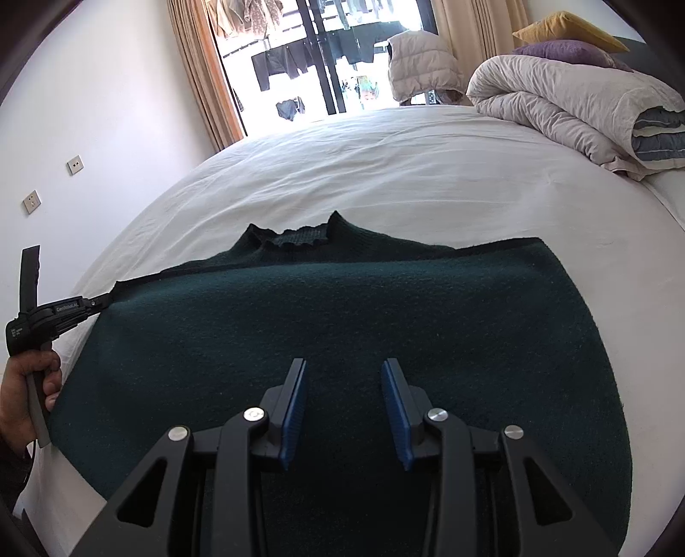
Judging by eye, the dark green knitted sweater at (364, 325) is 16 centimetres from the camera.
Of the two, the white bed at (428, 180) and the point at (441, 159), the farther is the point at (441, 159).
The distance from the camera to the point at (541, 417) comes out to 9 centimetres.
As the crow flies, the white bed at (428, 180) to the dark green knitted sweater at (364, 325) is 28 centimetres.
